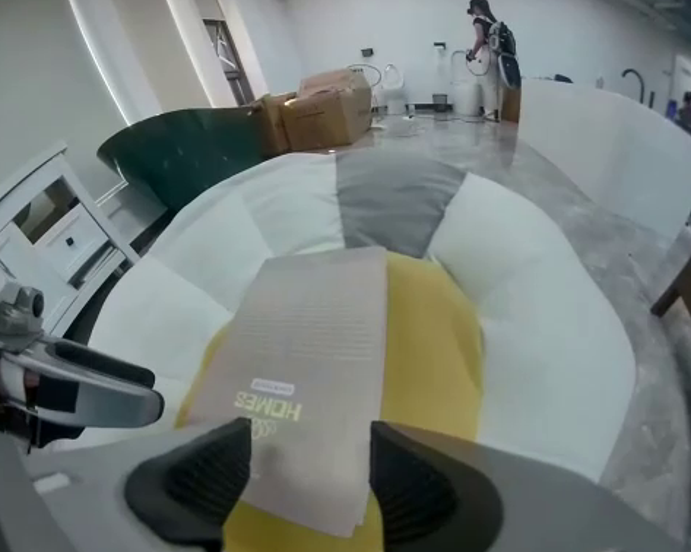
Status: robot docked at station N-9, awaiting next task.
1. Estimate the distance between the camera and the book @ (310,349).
The camera is 18.1 cm from the book @ (310,349).
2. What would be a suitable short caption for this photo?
Gripper above a book on a cushion
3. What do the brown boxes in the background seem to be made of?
Cardboard
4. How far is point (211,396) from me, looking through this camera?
The camera is 15.9 cm from point (211,396).
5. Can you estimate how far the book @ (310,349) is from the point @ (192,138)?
Around 139.6 cm, point to point.
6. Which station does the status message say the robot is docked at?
The robot is docked at station N-9.
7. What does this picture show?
A gripper is held over a grey book or magazine lying on a white, grey and yellow cushioned seat, in a room with cardboard boxes and a person standing in the background.
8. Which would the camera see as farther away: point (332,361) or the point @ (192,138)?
Probably the point @ (192,138).
